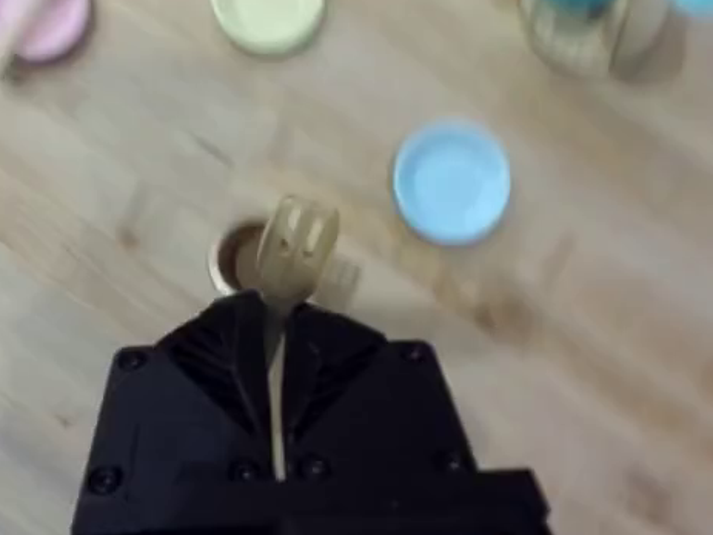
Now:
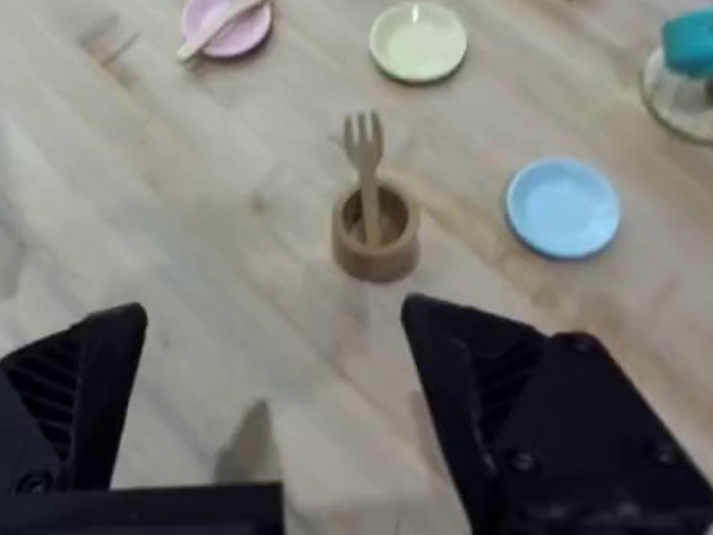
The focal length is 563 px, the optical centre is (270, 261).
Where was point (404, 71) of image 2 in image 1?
[261, 42]
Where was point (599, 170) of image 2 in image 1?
[487, 127]
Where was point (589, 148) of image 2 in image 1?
[473, 103]
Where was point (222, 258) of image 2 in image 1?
[104, 309]
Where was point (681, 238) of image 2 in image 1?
[573, 189]
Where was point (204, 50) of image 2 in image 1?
[18, 52]
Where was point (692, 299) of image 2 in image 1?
[587, 255]
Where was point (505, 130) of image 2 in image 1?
[383, 96]
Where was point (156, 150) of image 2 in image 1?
out of view
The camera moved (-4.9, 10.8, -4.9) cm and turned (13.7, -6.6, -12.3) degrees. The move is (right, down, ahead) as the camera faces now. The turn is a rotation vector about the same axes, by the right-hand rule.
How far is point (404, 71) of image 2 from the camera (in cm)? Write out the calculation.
In image 1: (261, 42)
Lens distortion: small
Corrected for the turn = (261, 42) rotated by (-13.7, 6.6, 12.3) degrees = (355, 194)
Shift in y = 194 - 71 = 123 px
Pixels from centre = 194 - 261 = -67 px
Depth = (focal length * move down - pixels from centre * move ahead) / shift = (563 * 10.8 - (-67) * (-4.9)) / 123 = (6080.4 - 328.3) / 123 = 5752.1 / 123 = 46.8 cm
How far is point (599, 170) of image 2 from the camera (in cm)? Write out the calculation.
In image 1: (487, 127)
Lens distortion: small
Corrected for the turn = (487, 127) rotated by (-13.7, 6.6, 12.3) degrees = (571, 317)
Shift in y = 317 - 170 = 147 px
Pixels from centre = 317 - 261 = 56 px
Depth = (focal length * move down - pixels from centre * move ahead) / shift = (563 * 10.8 - 56 * (-4.9)) / 147 = (6080.4 - (-274.4)) / 147 = 6354.8 / 147 = 43.2 cm
